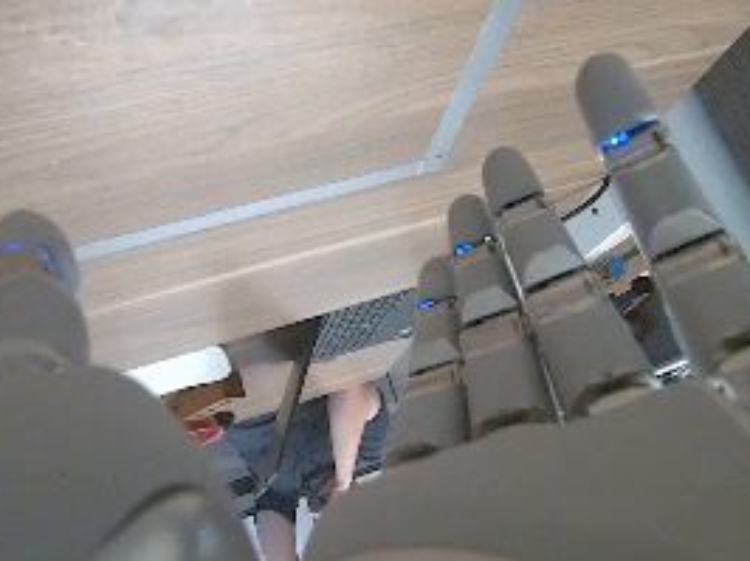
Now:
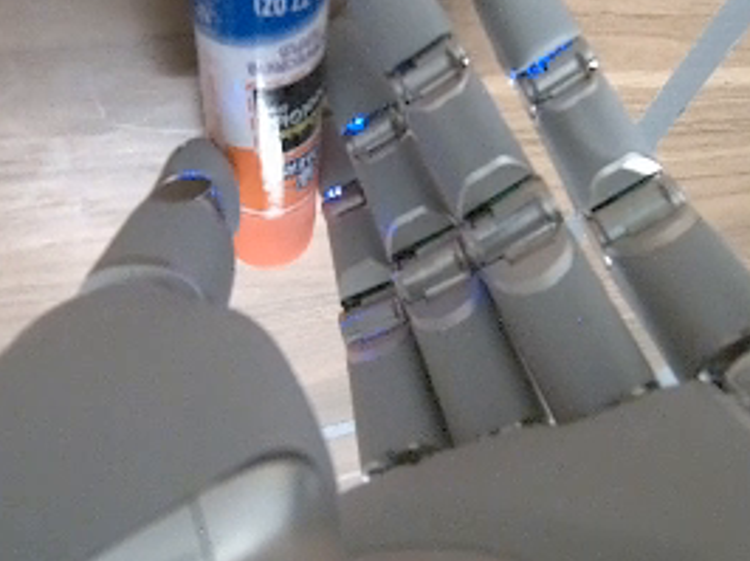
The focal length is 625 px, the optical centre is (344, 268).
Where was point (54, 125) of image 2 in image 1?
out of view
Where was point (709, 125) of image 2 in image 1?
out of view
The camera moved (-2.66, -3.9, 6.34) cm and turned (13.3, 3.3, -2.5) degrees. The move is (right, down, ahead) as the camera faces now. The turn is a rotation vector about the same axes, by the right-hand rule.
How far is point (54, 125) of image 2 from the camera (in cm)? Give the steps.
Same point in image 1: out of view, so can't triangulate
Depth by eye ~ 14.9 cm
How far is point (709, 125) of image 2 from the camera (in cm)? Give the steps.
Same point in image 1: out of view, so can't triangulate
Depth by eye ~ 24.0 cm
